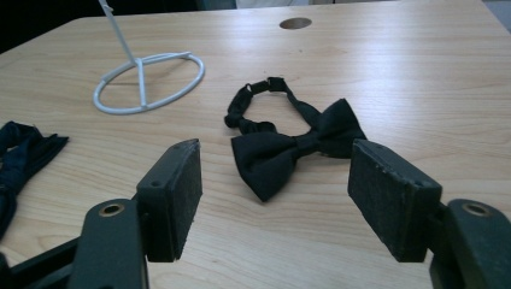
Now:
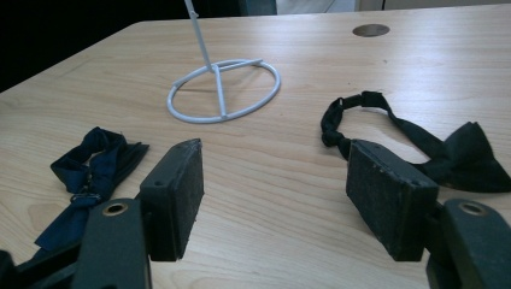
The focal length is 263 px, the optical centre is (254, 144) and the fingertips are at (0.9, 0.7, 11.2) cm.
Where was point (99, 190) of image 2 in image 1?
[6, 181]
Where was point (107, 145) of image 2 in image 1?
[19, 137]
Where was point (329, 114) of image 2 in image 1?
[237, 99]
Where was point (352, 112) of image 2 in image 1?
[260, 97]
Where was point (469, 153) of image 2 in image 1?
[334, 125]
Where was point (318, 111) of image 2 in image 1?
[232, 97]
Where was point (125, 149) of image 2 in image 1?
[39, 141]
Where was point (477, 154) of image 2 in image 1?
[343, 126]
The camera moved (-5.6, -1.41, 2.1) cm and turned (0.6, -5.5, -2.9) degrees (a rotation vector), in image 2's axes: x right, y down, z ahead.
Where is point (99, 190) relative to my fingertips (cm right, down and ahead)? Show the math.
In image 1: (6, 181)
Lens distortion: small
With the camera's turn undone = (6, 181) rotated by (-0.6, 5.5, 2.9) degrees = (48, 170)
Parallax in x = 48 - 99 = -51 px
Pixels from centre = 48 - 254 = -206 px
Depth = (focal length * move right - pixels from centre * move ahead) / parallax = (263 * (-5.6) - (-206) * 2.1) / (-51) = (-1472.8 - (-432.6)) / (-51) = -1040.2 / (-51) = 20.4 cm
Right of the camera = (x - centre x) * depth / focal length = (99 - 254) * 20.4 / 263 = -12.0 cm
Down from the camera = (y - centre y) * depth / focal length = (190 - 144) * 20.4 / 263 = 3.6 cm
From the fingertips = (right, down, depth) - fingertips = (-12.0, 3.6, 20.4) - (0.9, 0.7, 11.2) = (-12.9, 2.9, 9.2) cm
Between the fingers? no
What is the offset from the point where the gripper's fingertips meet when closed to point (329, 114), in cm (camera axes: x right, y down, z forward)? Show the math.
In image 1: (237, 99)
Lens distortion: small
With the camera's turn undone = (237, 99) rotated by (-0.6, 5.5, 2.9) degrees = (264, 102)
Parallax in x = 264 - 329 = -65 px
Pixels from centre = 264 - 254 = 10 px
Depth = (focal length * move right - pixels from centre * move ahead) / parallax = (263 * (-5.6) - 10 * 2.1) / (-65) = (-1472.8 - 21) / (-65) = -1493.8 / (-65) = 23.0 cm
Right of the camera = (x - centre x) * depth / focal length = (329 - 254) * 23.0 / 263 = 6.6 cm
Down from the camera = (y - centre y) * depth / focal length = (114 - 144) * 23.0 / 263 = -2.6 cm
From the fingertips = (right, down, depth) - fingertips = (6.6, -2.6, 23.0) - (0.9, 0.7, 11.2) = (5.7, -3.3, 11.8) cm
Between the fingers? no
